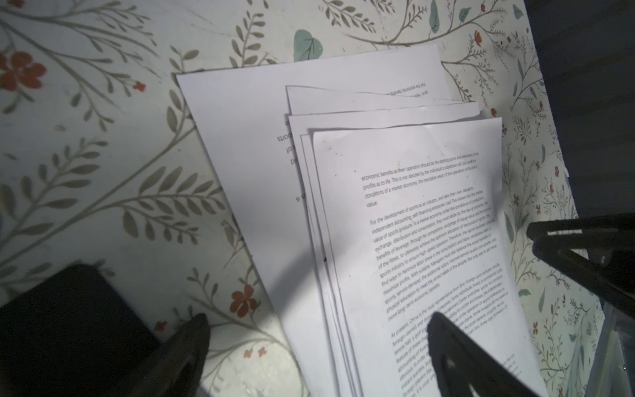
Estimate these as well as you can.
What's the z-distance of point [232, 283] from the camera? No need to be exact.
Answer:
Roughly 0.10 metres.
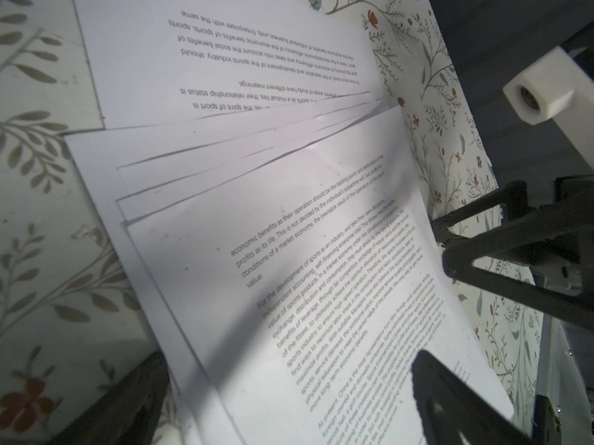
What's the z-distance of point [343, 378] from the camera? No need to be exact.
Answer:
Roughly 0.15 metres.
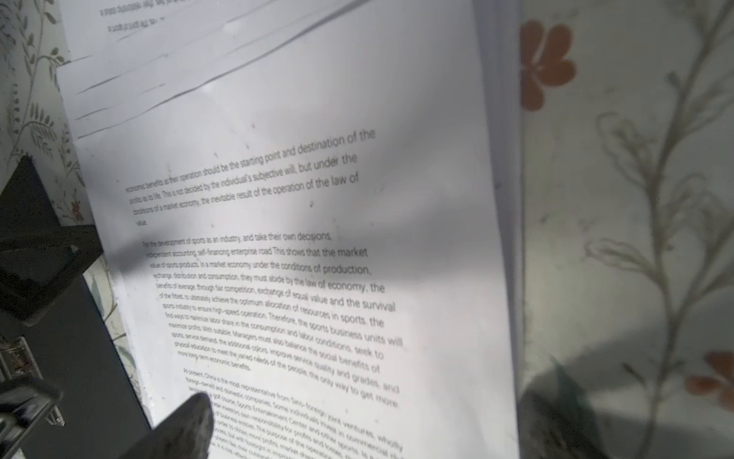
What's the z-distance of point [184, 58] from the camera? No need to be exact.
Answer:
Roughly 0.12 metres.
